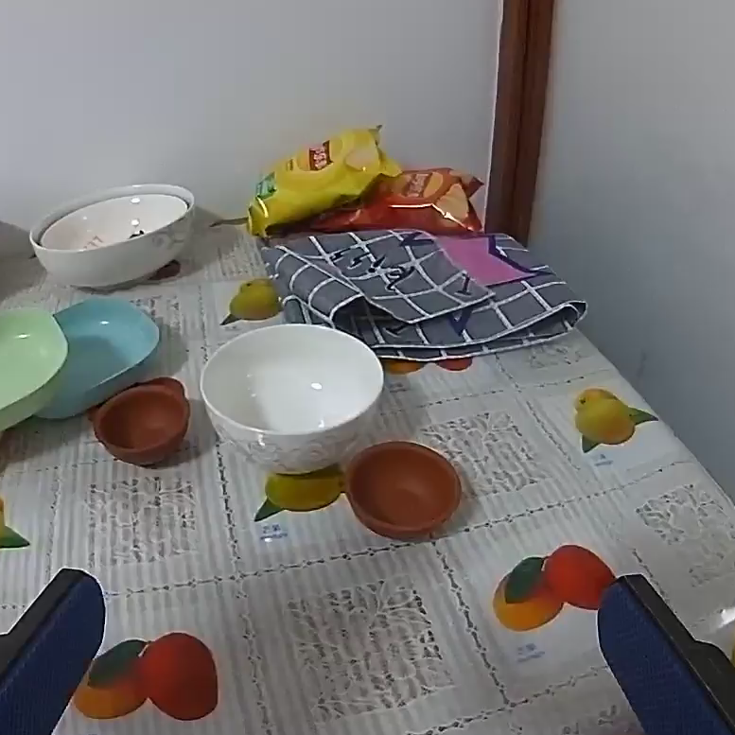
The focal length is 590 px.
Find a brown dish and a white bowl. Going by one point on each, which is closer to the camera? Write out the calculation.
Brown dish: pixel (400, 484), depth ~ 37.9 cm
White bowl: pixel (290, 394), depth ~ 43.2 cm
Depths: 37.9 < 43.2
Answer: brown dish
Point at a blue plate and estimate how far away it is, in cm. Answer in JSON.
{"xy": [112, 340], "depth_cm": 51.1}
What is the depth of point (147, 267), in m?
0.578
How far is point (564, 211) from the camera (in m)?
0.724
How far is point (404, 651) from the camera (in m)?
0.304
